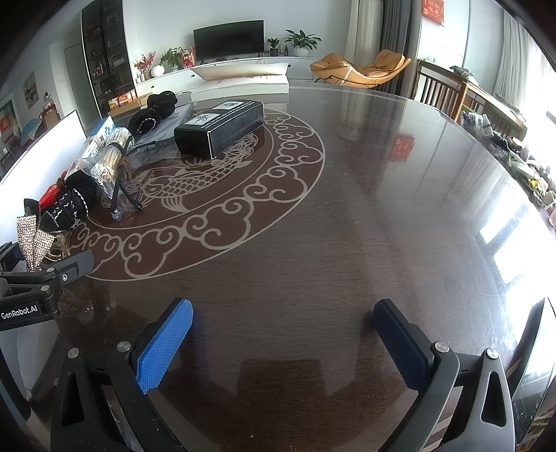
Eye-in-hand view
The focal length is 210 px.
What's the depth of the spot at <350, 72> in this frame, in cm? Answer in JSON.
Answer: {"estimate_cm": 131.9}
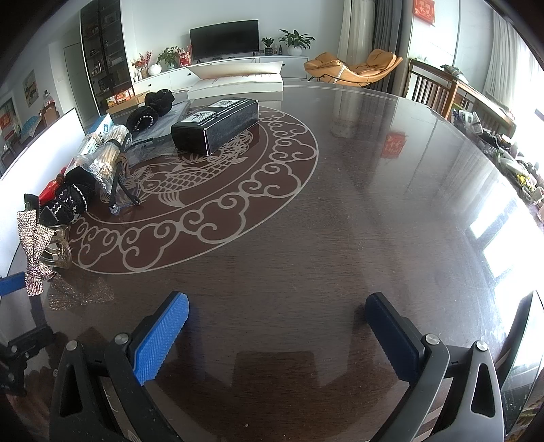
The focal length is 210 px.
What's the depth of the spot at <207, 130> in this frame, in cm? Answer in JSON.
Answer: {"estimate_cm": 18.5}
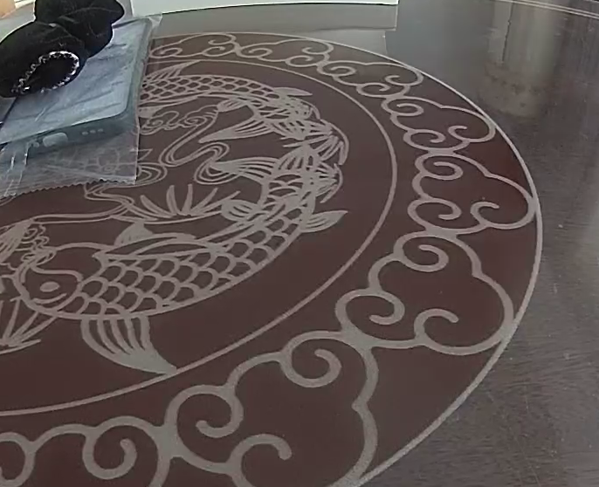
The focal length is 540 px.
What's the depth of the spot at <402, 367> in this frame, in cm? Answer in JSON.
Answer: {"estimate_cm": 13.8}
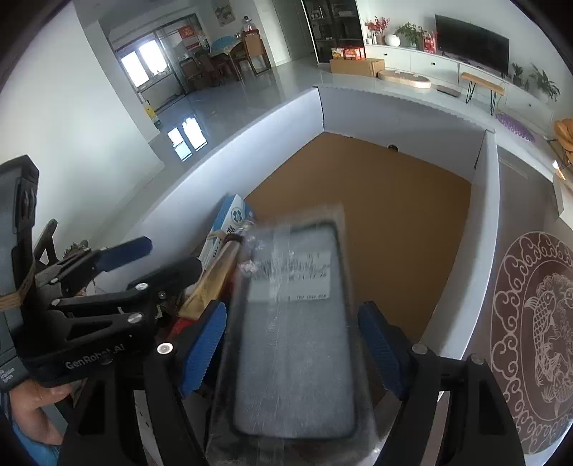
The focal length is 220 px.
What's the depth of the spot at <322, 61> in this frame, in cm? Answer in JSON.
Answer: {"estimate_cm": 238.6}
